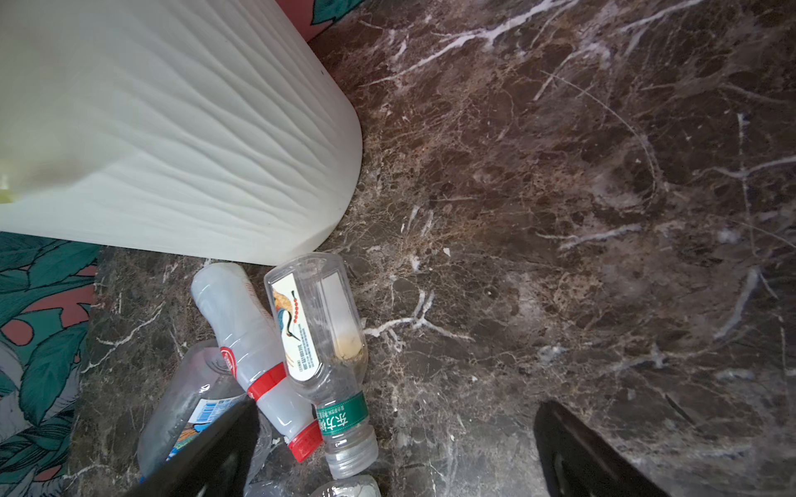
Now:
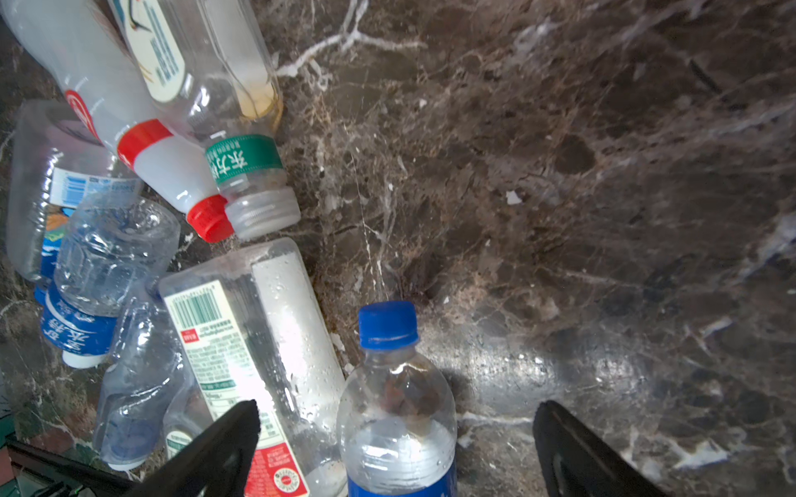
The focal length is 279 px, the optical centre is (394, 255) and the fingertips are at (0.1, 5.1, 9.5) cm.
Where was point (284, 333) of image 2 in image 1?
out of view
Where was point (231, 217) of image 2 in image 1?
[331, 462]
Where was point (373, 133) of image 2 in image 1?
[437, 392]
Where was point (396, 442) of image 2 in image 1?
out of view
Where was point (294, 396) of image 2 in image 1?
out of view
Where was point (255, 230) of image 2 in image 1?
[347, 475]
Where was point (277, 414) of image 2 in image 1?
out of view
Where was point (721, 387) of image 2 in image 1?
out of view
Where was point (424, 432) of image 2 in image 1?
out of view
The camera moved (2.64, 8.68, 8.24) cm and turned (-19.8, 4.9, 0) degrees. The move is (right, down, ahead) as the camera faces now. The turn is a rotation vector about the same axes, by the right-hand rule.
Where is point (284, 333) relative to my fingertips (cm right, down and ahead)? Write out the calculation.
In image 1: out of view, so can't triangulate
Depth by eye ≈ 14.5 cm
Right of the camera ≈ -5.7 cm
Down from the camera ≈ 3.8 cm
From the fingertips = (right, down, depth) - fingertips = (-5.7, 3.8, 14.5) - (0.1, 5.1, 9.5) = (-5.8, -1.3, 5.0) cm
If I closed now, would that point be between the fingertips? no
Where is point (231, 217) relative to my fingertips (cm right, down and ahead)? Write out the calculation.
In image 1: (331, 462)
Lens distortion: small, but non-square pixels can throw off triangulation
Depth by eye ≈ 16.1 cm
Right of the camera = (x - centre x) * depth / focal length = (231 - 394) * 16.1 / 279 = -9.4 cm
Down from the camera = (y - centre y) * depth / focal length = (217 - 255) * 16.1 / 279 = -2.2 cm
From the fingertips = (right, down, depth) - fingertips = (-9.4, -2.2, 16.1) - (0.1, 5.1, 9.5) = (-9.5, -7.3, 6.6) cm
If I closed now, would that point be between the fingertips? no
